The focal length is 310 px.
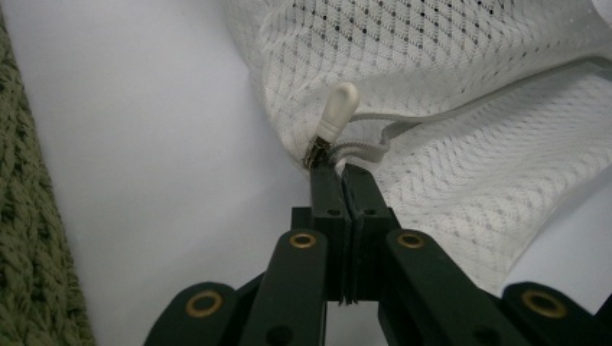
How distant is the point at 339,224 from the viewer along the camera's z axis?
2.97 inches

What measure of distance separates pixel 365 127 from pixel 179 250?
0.091 m

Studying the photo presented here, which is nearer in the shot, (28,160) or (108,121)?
(28,160)

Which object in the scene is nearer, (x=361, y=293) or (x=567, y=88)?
(x=361, y=293)

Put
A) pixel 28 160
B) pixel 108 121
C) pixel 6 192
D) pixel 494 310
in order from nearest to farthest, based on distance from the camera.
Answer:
pixel 494 310 < pixel 6 192 < pixel 28 160 < pixel 108 121

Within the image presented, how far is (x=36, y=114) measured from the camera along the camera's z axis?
0.539ft

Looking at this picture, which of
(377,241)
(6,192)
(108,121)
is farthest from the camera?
(108,121)

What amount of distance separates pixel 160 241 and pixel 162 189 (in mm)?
26

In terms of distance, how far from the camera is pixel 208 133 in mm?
162

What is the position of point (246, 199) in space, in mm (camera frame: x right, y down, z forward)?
(-27, 12, 142)

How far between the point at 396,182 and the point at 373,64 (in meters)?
0.049

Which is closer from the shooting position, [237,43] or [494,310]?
[494,310]

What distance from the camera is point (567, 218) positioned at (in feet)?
0.470

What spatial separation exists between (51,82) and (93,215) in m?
0.100

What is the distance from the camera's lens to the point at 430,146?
0.145 m

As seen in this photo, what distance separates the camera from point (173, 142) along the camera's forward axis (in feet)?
0.519

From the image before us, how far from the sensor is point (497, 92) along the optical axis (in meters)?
0.162

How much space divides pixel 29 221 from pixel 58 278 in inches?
0.88

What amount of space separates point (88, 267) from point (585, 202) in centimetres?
22.1

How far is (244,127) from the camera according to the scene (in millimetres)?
166

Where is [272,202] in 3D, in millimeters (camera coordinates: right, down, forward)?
(-15, 13, 142)

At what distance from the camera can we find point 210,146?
0.517 feet

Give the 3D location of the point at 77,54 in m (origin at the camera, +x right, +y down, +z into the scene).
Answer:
(-0.143, -0.074, 0.194)
